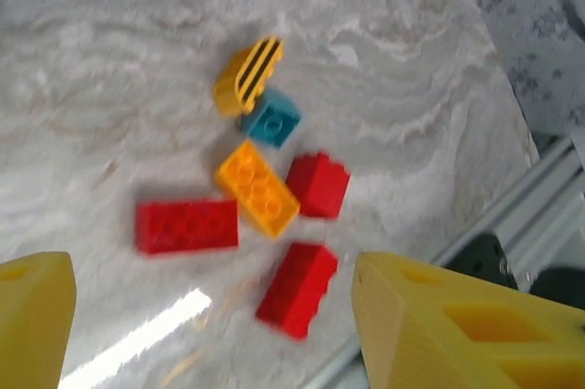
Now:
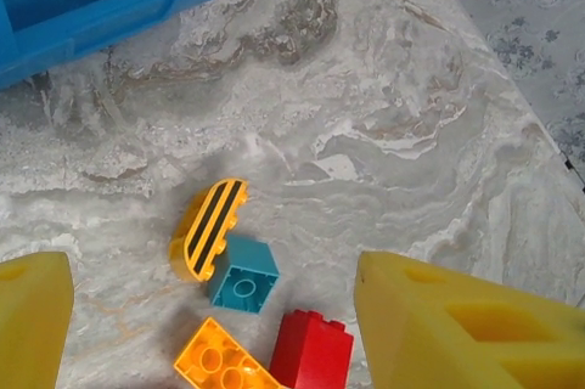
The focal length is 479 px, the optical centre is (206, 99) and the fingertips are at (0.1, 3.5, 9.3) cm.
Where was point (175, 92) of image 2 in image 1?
out of view
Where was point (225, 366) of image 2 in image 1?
[254, 181]
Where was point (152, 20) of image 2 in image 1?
out of view
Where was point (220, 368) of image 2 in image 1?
[250, 183]
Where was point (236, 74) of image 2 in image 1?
out of view
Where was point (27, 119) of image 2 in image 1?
out of view
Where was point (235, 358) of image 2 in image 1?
[262, 176]
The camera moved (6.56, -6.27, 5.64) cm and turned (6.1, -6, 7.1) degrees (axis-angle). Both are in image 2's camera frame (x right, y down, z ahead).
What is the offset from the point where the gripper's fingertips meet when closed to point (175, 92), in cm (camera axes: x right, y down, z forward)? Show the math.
In image 1: out of view, so can't triangulate
Estimated depth ≈ 32.4 cm
Right of the camera = (x − centre x) × depth ÷ focal length = (175 − 206) × 32.4 ÷ 479 = -2.1 cm
Down from the camera = (y − centre y) × depth ÷ focal length = (92 − 99) × 32.4 ÷ 479 = -0.5 cm
From the fingertips = (right, down, depth) − fingertips = (-2.1, -0.5, 32.4) − (0.1, 3.5, 9.3) = (-2.2, -4.0, 23.1) cm
Would the fingertips close on that exact spot? no
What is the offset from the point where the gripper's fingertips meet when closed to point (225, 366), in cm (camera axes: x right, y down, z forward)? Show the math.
In image 1: (254, 181)
Lens distortion: small
Without the rotation = (254, 181) rotated by (-6.1, 6, -7.1) degrees = (321, 226)
Shift in y = 226 − 366 = -140 px
Pixels from centre = 226 − 99 = 127 px
Depth = (focal length × move down − pixels from centre × move ahead) ÷ shift = (479 × (-6.27) − 127 × 5.64) ÷ (-140) = (-3003.33 − 716.28) ÷ (-140) = -3719.61 ÷ (-140) = 26.6 cm
Right of the camera ≈ 1.1 cm
Down from the camera ≈ 15.0 cm
From the fingertips = (right, down, depth) − fingertips = (1.1, 15.0, 26.6) − (0.1, 3.5, 9.3) = (1.0, 11.5, 17.3) cm
Would the fingertips close on that exact spot? no
